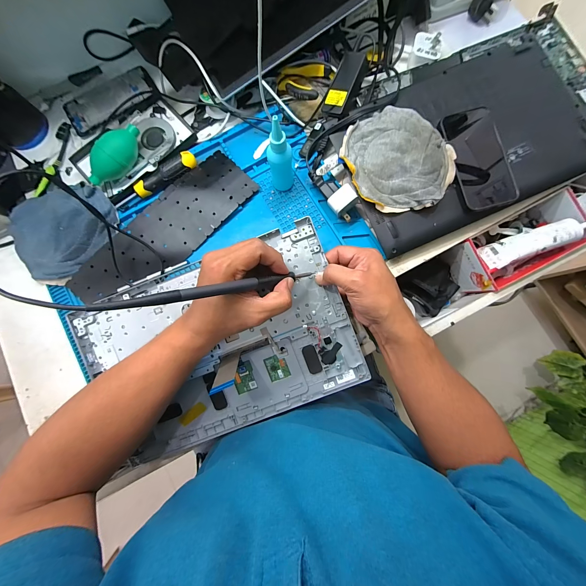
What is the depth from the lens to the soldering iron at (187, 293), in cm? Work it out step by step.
Edges: (92, 305), (302, 278)
True size across the line of sight ≈ 21.0 cm
Size in pixels = √((302 - 92)² + (305 - 278)²) = 212 px
Focal length ≈ 260 px
Distance from the camera = focal length · true size / size in pixels = 260 · 21.0 / 212 = 25.8 cm
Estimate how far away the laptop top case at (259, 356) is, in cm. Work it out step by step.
Edges: (81, 358), (326, 262)
True size across the line of sight ≈ 36.6 cm
Size in pixels = √((326 - 81)² + (358 - 262)²) = 263 px
Distance from the camera = focal length · true size / size in pixels = 260 · 36.6 / 263 = 36.2 cm
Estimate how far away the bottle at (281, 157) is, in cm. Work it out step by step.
Edges: (276, 115), (282, 191)
True size across the line of sight ≈ 10.8 cm
Size in pixels = √((282 - 276)² + (191 - 115)²) = 76 px
Distance from the camera = focal length · true size / size in pixels = 260 · 10.8 / 76 = 36.9 cm
